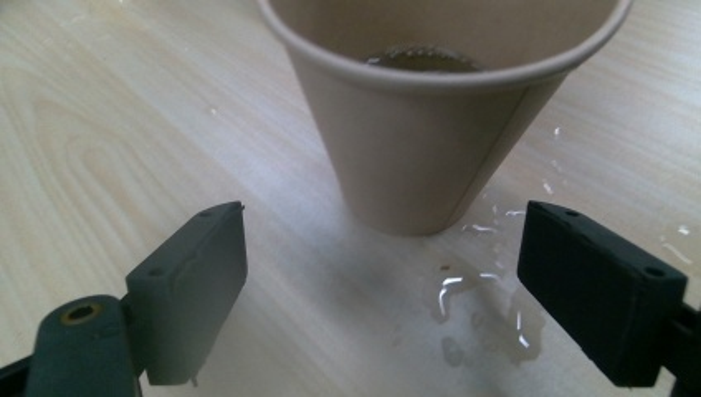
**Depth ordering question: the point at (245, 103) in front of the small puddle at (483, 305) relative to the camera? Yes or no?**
no

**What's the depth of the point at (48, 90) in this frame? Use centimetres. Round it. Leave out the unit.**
19

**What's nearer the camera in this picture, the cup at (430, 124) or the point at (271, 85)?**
cup at (430, 124)

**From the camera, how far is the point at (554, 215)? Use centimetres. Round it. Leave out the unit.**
8

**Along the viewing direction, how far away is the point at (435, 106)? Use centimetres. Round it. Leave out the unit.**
6

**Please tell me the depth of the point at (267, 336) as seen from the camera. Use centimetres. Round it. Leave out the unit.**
12

